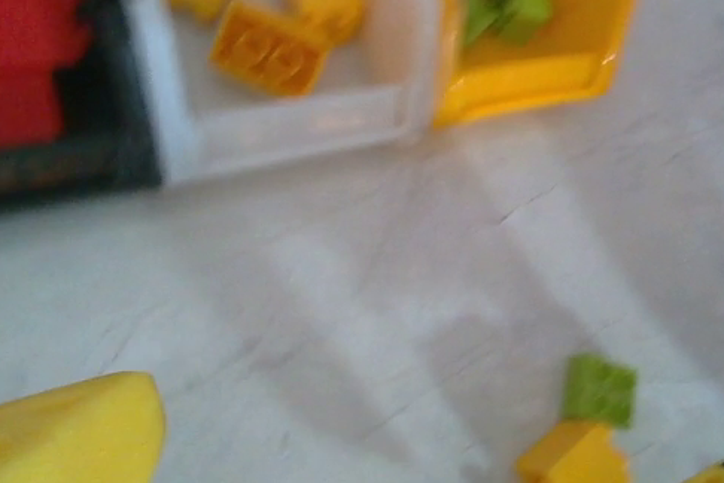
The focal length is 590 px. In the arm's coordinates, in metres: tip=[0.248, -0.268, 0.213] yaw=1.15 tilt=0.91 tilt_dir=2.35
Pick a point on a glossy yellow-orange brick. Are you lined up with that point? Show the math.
Glossy yellow-orange brick: pixel (574, 473)
Going straight down, the gripper lands at: (267, 409)
Gap right in the image ≈ 0.133 m
Gap up in the image ≈ -0.029 m
Image right, in the arm's axes = (cos(yaw), sin(yaw)) = (cos(1.15), sin(1.15)) = (0.408, 0.913)
Image up, in the arm's axes = (-sin(yaw), cos(yaw)) = (-0.913, 0.408)
Move = gap right × image right + gap up × image up = 0.133 × (0.408, 0.913) + (-0.029) × (-0.913, 0.408) = (0.081, 0.110) m
New position = tip + move = (0.248, -0.268) + (0.081, 0.110) = (0.329, -0.158) m
Length of the move = √(0.081² + 0.110²) = 0.137 m
Lined up (within 0.02 m)? 0.137 ≥ 0.02, so no
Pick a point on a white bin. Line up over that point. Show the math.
White bin: pixel (373, 97)
Going straight down, the gripper lands at: (267, 409)
Gap right in the image ≈ 0.025 m
Gap up in the image ≈ 0.132 m
Image right, in the arm's axes = (cos(yaw), sin(yaw)) = (cos(1.15), sin(1.15)) = (0.408, 0.913)
Image up, in the arm's axes = (-sin(yaw), cos(yaw)) = (-0.913, 0.408)
Move = gap right × image right + gap up × image up = 0.025 × (0.408, 0.913) + 0.132 × (-0.913, 0.408) = (-0.110, 0.077) m
New position = tip + move = (0.248, -0.268) + (-0.110, 0.077) = (0.138, -0.191) m
Length of the move = √((-0.110)² + 0.077²) = 0.134 m
Lined up before moving (within 0.02 m)? 0.134 ≥ 0.02, so no
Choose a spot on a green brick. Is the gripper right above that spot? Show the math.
Green brick: pixel (601, 386)
Going straight down, the gripper lands at: (267, 409)
Gap right in the image ≈ 0.160 m
Gap up in the image ≈ 0.009 m
Image right, in the arm's axes = (cos(yaw), sin(yaw)) = (cos(1.15), sin(1.15)) = (0.408, 0.913)
Image up, in the arm's axes = (-sin(yaw), cos(yaw)) = (-0.913, 0.408)
Move = gap right × image right + gap up × image up = 0.160 × (0.408, 0.913) + 0.009 × (-0.913, 0.408) = (0.057, 0.150) m
New position = tip + move = (0.248, -0.268) + (0.057, 0.150) = (0.305, -0.118) m
Length of the move = √(0.057² + 0.150²) = 0.160 m
Lined up (within 0.02 m)? 0.160 ≥ 0.02, so no
